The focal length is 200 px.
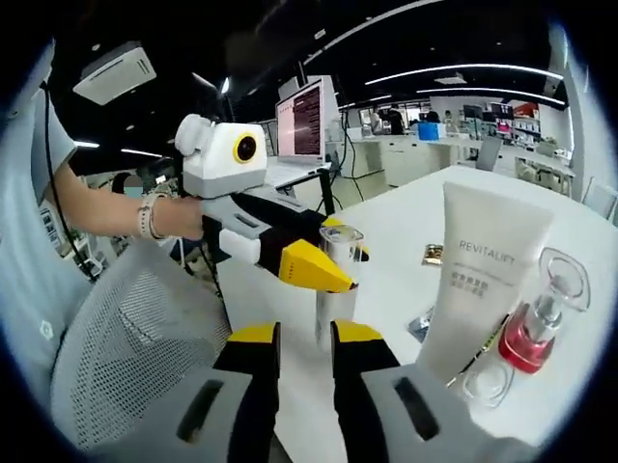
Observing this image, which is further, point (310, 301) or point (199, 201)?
point (310, 301)

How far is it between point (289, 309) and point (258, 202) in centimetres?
16.6

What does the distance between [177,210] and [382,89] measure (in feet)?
19.02

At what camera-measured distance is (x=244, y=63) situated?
1.650ft

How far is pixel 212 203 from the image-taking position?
155 millimetres

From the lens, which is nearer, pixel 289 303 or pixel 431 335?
pixel 431 335

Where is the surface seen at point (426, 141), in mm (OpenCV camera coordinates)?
(1521, -1146, 2082)

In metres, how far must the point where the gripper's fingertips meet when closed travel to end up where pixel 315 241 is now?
0.07

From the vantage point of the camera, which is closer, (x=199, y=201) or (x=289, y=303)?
(x=199, y=201)

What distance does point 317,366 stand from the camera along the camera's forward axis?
0.19 meters

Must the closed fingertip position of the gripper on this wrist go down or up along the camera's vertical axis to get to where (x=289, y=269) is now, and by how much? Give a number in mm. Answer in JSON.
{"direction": "up", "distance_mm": 30}

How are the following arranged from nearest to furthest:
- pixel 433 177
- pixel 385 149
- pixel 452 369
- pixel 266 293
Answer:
1. pixel 452 369
2. pixel 266 293
3. pixel 433 177
4. pixel 385 149

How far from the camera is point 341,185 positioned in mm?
3448

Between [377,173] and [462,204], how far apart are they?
4001 mm

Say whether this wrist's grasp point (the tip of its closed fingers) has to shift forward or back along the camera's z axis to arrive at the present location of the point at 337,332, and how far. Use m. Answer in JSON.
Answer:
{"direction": "back", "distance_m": 0.034}

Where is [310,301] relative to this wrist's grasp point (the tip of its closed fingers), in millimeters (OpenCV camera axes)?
(-6, 47, 157)

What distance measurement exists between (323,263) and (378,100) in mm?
5722

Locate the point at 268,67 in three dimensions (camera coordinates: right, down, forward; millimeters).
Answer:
(-103, -450, 416)

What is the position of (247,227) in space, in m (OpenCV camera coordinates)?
(-0.043, -0.003, 0.143)

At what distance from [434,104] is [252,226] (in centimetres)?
602.9

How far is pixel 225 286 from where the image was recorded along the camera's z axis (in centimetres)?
35.1

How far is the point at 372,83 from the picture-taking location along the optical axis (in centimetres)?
404.5

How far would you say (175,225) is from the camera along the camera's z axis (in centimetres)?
19.6

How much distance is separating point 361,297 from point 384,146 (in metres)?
2.95

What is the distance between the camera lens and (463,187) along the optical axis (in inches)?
2.81

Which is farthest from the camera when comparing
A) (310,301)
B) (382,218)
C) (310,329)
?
(382,218)

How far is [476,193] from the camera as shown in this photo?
6.6 centimetres
